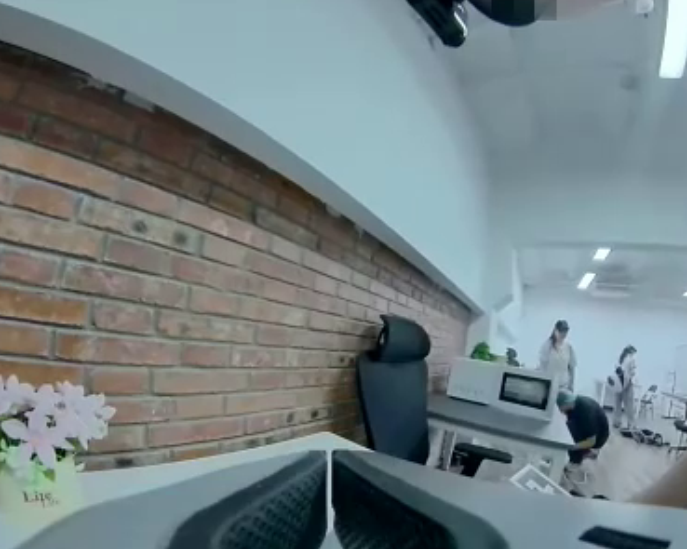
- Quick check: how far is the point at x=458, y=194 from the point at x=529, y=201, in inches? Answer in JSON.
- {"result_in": 55.3}
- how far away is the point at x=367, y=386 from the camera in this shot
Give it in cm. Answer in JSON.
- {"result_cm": 87.6}
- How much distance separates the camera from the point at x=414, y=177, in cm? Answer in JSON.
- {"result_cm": 114.3}
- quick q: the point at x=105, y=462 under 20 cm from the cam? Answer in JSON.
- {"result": false}
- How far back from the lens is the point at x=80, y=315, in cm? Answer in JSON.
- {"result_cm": 36.4}
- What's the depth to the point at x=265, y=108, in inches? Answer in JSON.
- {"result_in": 21.1}
